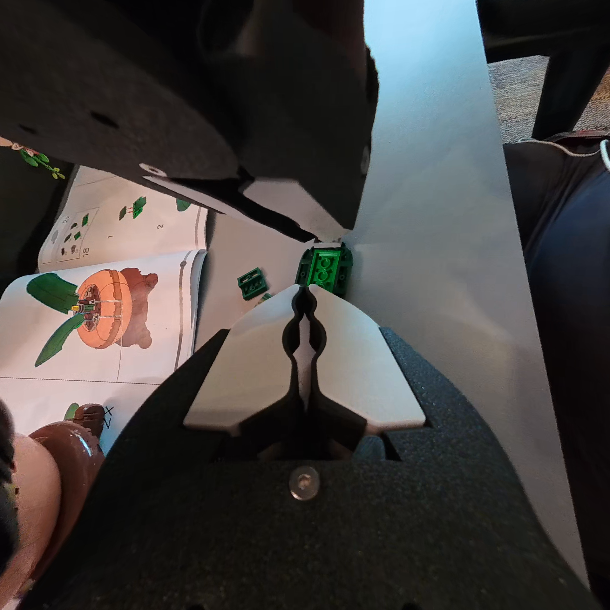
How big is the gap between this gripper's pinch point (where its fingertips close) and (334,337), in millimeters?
58

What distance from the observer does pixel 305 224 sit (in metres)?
0.103

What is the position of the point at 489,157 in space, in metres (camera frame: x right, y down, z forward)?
(0.104, -0.083, 0.144)

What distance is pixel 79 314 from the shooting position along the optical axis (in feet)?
0.615

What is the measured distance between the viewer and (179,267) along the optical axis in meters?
0.172

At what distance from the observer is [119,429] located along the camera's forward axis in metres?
0.162

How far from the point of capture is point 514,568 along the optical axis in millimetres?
40

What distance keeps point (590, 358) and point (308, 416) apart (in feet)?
0.601

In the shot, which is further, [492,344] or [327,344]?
[492,344]

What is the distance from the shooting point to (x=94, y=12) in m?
0.024

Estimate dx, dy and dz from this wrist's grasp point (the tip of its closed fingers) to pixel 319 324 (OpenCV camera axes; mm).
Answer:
(5, 16, -46)

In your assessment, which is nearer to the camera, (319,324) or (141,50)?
(141,50)

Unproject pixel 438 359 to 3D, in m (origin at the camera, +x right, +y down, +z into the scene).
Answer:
(0.064, 0.026, 0.123)

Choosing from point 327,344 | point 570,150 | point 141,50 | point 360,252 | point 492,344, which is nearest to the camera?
point 141,50

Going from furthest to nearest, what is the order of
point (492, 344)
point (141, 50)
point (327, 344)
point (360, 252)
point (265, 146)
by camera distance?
point (360, 252)
point (492, 344)
point (327, 344)
point (265, 146)
point (141, 50)

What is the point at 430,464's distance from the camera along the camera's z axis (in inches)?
2.19

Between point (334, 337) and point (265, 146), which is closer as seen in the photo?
point (265, 146)

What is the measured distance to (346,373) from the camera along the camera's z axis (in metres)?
0.078

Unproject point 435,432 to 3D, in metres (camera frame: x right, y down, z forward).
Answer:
(0.032, 0.031, 0.062)

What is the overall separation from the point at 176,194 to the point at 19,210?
0.802 feet

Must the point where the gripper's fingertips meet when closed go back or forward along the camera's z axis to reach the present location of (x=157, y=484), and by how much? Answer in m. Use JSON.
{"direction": "back", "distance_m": 0.091}

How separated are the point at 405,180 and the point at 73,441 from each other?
0.785ft

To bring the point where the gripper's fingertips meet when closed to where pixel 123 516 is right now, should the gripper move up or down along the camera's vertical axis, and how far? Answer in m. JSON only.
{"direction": "down", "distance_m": 0.046}

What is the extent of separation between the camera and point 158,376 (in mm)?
165

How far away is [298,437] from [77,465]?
0.115m

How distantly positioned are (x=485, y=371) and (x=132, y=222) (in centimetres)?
26.4

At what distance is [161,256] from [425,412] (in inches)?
7.51
